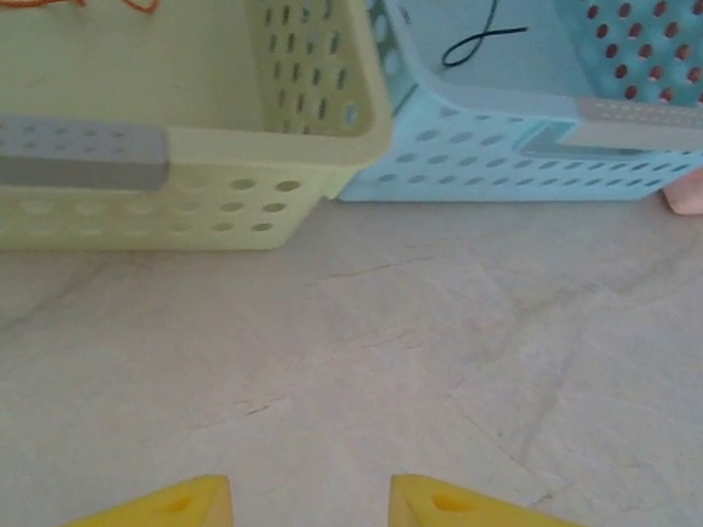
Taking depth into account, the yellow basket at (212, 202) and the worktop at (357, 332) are 83 mm apart.
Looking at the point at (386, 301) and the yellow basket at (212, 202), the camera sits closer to the yellow basket at (212, 202).
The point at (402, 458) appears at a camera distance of 214 mm.
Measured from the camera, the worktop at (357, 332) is 229 mm away.
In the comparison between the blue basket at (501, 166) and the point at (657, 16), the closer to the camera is the blue basket at (501, 166).
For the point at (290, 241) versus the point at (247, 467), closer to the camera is the point at (247, 467).
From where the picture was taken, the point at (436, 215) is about 272 mm away.
